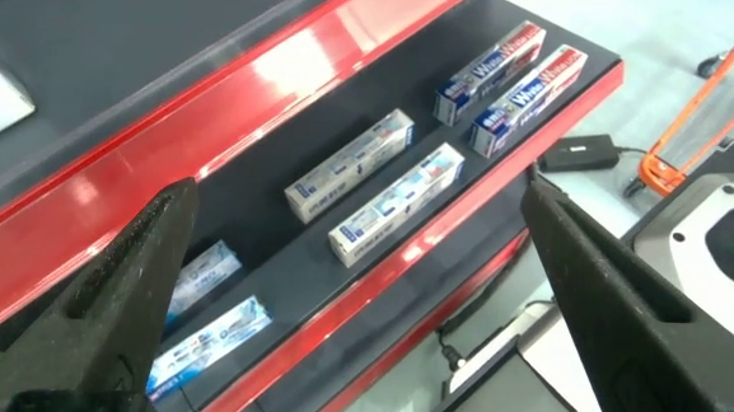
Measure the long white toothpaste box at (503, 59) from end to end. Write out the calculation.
Real span ≈ 24.3 cm
Edge pixels: (435, 115), (542, 28)
Span in the image = √((542 - 435)² + (115 - 28)²) = 138 px
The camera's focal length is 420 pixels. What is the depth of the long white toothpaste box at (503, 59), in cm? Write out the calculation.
Distance = focal length × real span / span in the image = 420 × 24.3 / 138 = 74.0 cm
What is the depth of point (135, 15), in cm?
22.8
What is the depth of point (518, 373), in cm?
25.7
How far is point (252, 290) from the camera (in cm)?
58.5
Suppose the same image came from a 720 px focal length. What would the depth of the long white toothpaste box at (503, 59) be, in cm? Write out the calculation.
Distance = focal length × real span / span in the image = 720 × 24.3 / 138 = 126.8 cm
